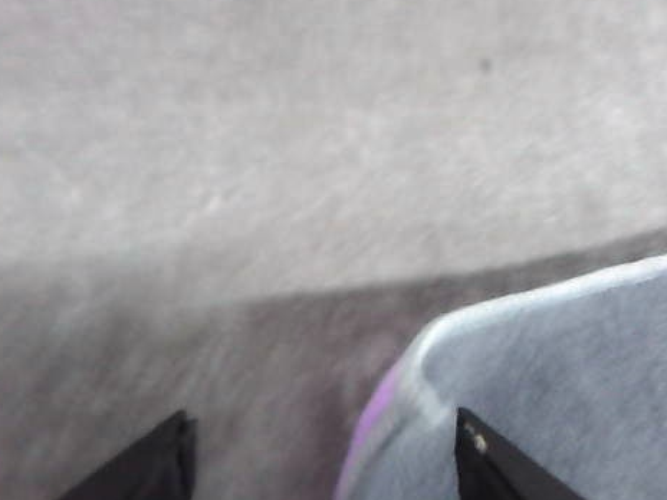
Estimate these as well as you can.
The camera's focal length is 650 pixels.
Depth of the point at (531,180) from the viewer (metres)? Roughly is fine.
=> 0.19 metres or so.
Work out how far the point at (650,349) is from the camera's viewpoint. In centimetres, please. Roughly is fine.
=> It's 20 centimetres away.
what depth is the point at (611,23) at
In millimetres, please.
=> I'd say 228 millimetres.
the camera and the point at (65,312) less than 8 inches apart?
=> Yes
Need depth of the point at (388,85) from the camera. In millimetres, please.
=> Around 176 millimetres.
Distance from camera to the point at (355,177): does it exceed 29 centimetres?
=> No
